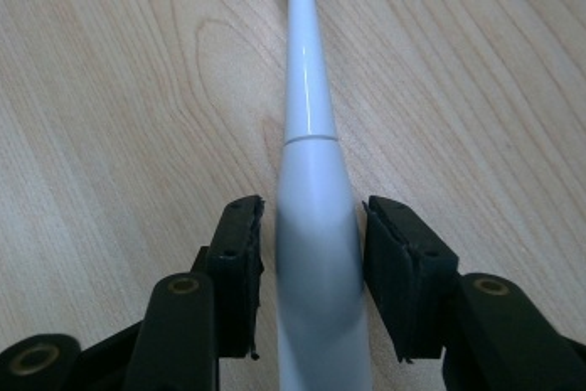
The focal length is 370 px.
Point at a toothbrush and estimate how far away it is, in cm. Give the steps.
Pixel: (324, 346)
Opposite edges: (279, 204), (353, 201)
Size in pixels = sqrt((353 - 279)**2 + (204 - 201)**2) = 74 px
Real size ~ 1.8 cm
Depth = focal length * real size / size in pixels = 370 * 1.8 / 74 = 9.0 cm
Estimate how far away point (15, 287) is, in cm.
12.3
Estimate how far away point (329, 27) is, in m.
0.123
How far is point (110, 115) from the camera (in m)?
0.127
